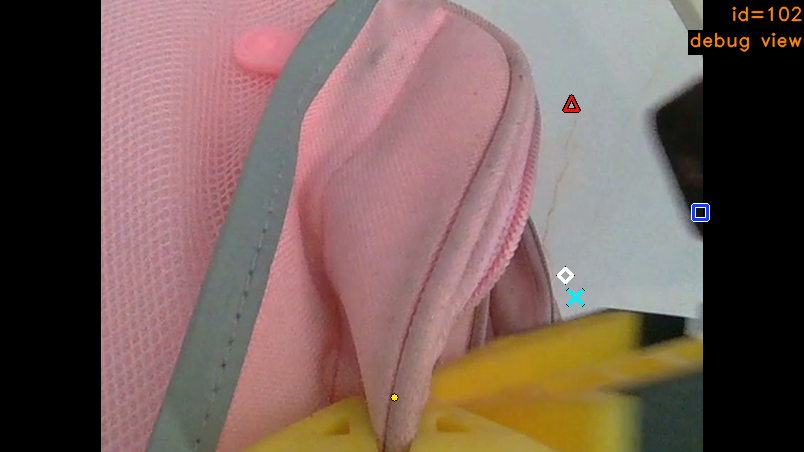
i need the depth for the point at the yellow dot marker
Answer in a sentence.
The distance from the camera to the point at the yellow dot marker comes out to 7.8 centimeters.
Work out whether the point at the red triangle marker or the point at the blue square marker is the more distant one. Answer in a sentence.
Of the two, the point at the red triangle marker and the point at the blue square marker, the farther is the point at the red triangle marker.
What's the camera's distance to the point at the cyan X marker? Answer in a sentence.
From where the picture was taken, the point at the cyan X marker is about 34.7 centimeters away.
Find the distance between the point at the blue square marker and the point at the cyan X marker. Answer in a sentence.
The straight-line distance between the point at the blue square marker and the point at the cyan X marker is 20.5 centimeters.
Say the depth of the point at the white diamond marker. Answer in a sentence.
The distance from the camera to the point at the white diamond marker is 34.6 centimeters.
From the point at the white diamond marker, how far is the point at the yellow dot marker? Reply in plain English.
Straight-line distance, the point at the white diamond marker to the point at the yellow dot marker: 28.7 centimeters.
